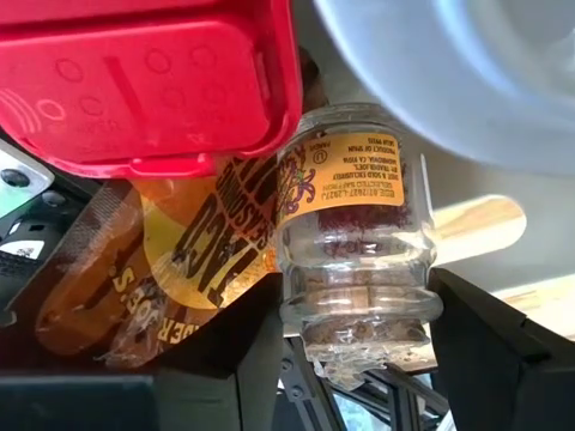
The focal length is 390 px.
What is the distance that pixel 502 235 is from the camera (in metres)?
0.219

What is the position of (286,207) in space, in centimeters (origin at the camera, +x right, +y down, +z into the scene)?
(0.0, -0.2, 9.7)

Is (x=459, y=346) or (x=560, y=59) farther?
(x=560, y=59)

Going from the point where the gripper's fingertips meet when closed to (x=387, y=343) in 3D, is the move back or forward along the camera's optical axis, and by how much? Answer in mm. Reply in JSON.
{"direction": "back", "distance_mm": 26}

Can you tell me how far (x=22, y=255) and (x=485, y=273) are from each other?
0.259 m

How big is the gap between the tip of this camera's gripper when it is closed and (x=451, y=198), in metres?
0.115

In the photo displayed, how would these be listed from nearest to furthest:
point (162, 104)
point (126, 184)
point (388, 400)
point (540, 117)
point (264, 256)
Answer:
point (162, 104) → point (126, 184) → point (264, 256) → point (540, 117) → point (388, 400)

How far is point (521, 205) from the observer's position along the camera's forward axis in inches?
7.81

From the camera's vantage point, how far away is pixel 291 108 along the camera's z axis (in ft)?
0.200

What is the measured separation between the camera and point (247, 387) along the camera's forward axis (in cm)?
6.8

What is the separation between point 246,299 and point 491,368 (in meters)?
0.050

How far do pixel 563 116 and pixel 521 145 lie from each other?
1.9 centimetres

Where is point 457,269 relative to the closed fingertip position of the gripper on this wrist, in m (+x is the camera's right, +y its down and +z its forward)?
(0.096, 0.017, 0.144)

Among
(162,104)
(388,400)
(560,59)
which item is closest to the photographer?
(162,104)

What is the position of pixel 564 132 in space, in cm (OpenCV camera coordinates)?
(12.1, -3.6, 15.9)

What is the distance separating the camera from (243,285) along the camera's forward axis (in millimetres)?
104

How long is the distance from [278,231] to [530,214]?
173 mm

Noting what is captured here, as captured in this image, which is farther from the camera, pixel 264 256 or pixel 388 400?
pixel 388 400

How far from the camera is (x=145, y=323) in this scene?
8.2 centimetres

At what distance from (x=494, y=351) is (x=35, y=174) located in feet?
0.556

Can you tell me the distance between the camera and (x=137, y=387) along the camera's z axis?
1.45 inches

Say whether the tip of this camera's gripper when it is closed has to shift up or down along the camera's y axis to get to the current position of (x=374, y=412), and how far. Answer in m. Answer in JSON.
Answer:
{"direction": "down", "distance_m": 0.190}

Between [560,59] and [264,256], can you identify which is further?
[560,59]

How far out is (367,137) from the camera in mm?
92

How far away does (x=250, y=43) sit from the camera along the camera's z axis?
51 millimetres

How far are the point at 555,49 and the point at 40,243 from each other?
0.684 feet

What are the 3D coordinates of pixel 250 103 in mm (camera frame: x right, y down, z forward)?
(-5, -16, 57)
